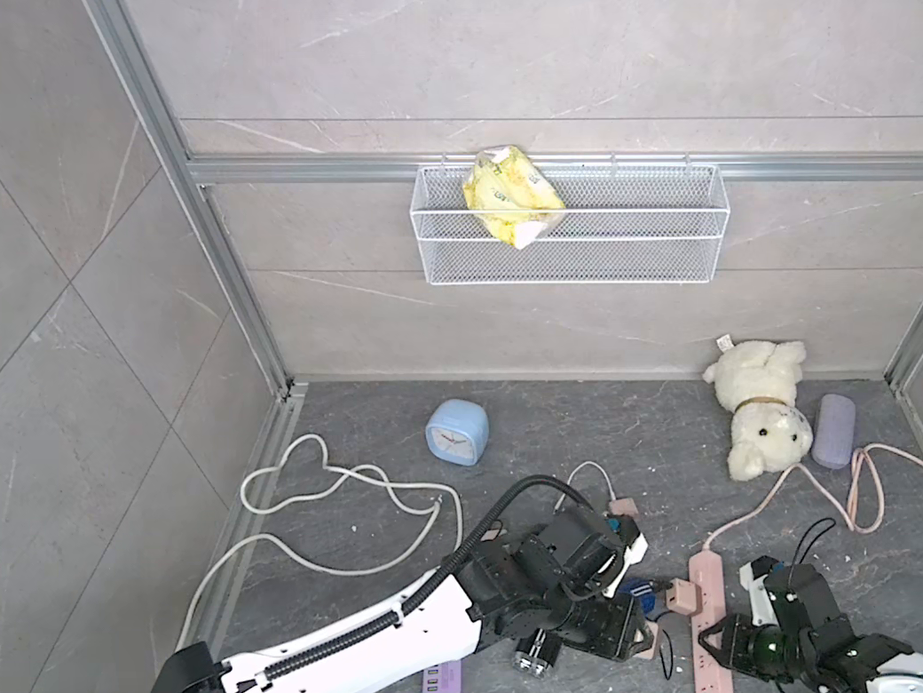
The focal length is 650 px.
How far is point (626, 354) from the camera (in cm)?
122.2
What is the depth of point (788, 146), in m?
0.927
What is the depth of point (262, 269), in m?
1.092
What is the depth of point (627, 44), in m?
0.821
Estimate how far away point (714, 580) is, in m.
0.922
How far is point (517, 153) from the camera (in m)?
0.893
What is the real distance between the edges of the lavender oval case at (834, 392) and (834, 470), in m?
0.164
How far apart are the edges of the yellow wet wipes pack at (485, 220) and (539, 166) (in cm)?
10.9
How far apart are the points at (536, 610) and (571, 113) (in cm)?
68.2
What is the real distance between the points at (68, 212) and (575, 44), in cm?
63.6
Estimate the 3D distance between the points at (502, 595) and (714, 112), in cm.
72.5
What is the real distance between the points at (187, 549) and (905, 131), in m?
1.192
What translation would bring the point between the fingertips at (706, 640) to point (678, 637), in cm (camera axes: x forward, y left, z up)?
3.1, 3.2, -0.6
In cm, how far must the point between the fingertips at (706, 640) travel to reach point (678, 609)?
5.4
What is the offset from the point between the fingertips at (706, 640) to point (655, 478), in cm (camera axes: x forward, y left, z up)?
20.9, 3.7, 20.6
